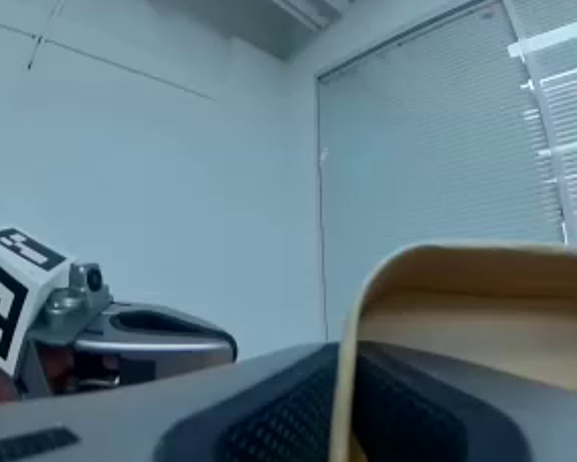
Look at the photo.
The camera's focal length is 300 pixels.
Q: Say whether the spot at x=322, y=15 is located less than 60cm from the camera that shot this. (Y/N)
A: N
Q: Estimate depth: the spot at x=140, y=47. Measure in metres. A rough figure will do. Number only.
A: 1.20
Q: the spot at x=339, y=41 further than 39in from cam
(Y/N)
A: Y
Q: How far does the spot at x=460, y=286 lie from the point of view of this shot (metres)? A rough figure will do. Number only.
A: 0.12
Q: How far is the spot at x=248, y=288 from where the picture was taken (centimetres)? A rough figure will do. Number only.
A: 141
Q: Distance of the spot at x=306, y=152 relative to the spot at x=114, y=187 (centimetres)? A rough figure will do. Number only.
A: 91
